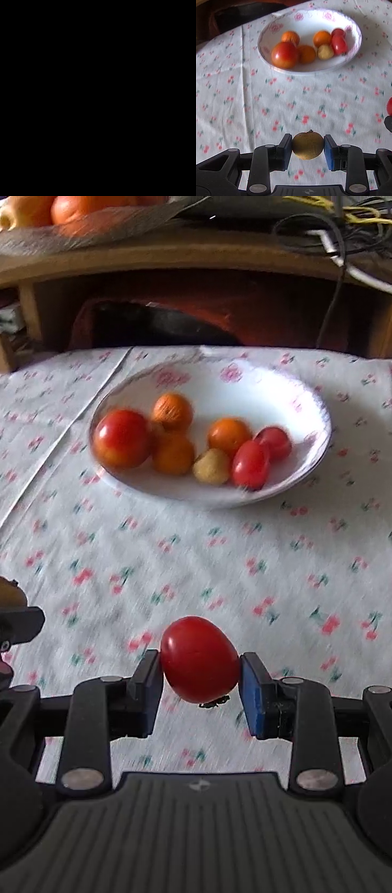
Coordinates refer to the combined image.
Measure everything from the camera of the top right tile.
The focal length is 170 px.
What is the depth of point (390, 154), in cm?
8.7
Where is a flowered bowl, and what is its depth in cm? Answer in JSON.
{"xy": [352, 23], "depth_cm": 29.1}
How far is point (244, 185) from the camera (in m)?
0.189
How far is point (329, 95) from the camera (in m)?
0.253
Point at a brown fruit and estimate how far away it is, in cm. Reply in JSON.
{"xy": [308, 145], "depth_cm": 14.2}
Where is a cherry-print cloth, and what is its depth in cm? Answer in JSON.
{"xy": [241, 105], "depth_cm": 25.5}
